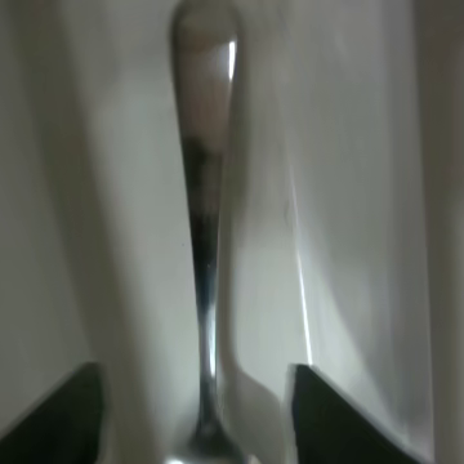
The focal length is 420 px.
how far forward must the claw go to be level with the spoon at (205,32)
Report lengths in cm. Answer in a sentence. Moving straight along its axis, the tool tip reaches the level of the spoon at (205,32) after 6 cm.
